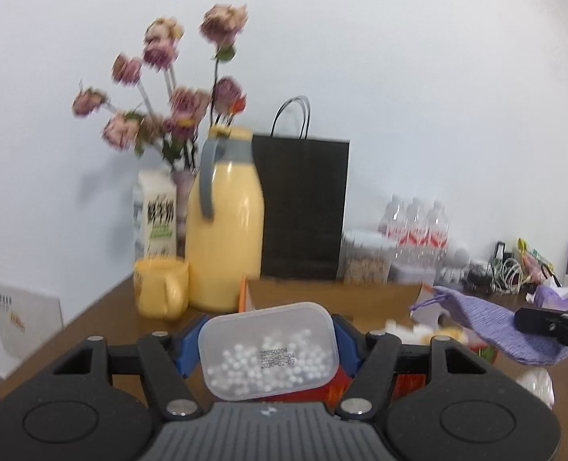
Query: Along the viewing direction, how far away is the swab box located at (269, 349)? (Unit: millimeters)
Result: 119 millimeters
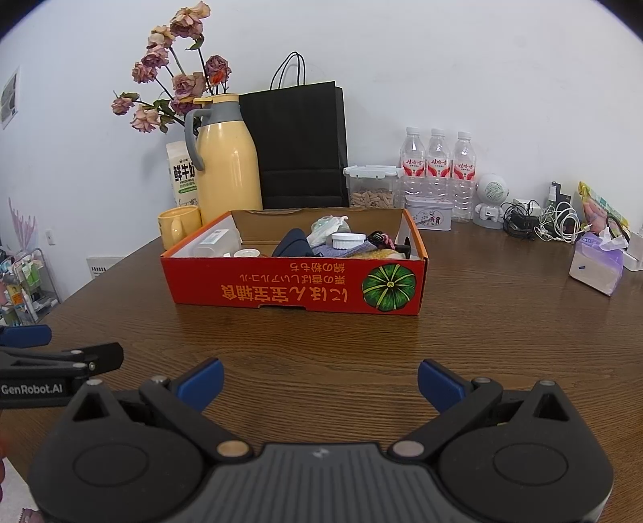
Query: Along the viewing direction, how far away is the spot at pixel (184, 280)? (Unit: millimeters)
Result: 361 millimeters
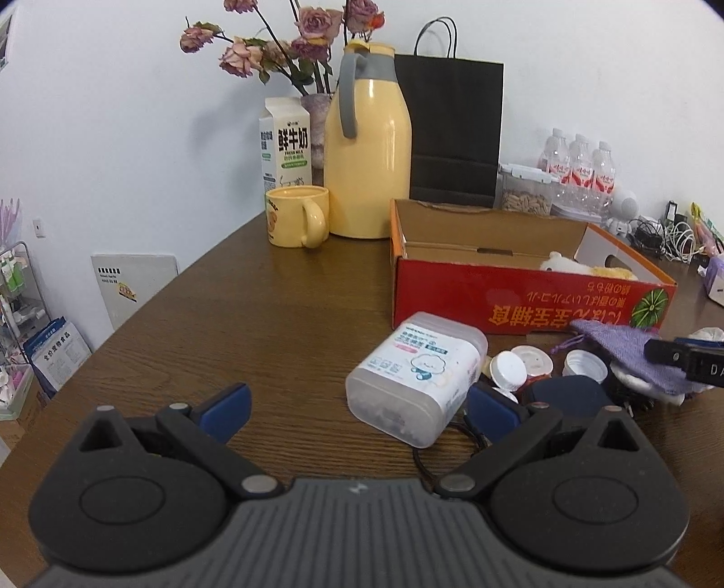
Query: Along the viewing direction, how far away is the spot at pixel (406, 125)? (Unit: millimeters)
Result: 467 millimeters
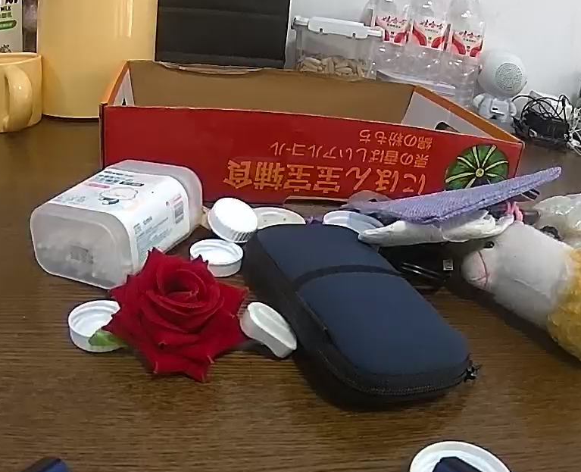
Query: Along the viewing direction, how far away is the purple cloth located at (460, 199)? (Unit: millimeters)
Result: 299 millimeters
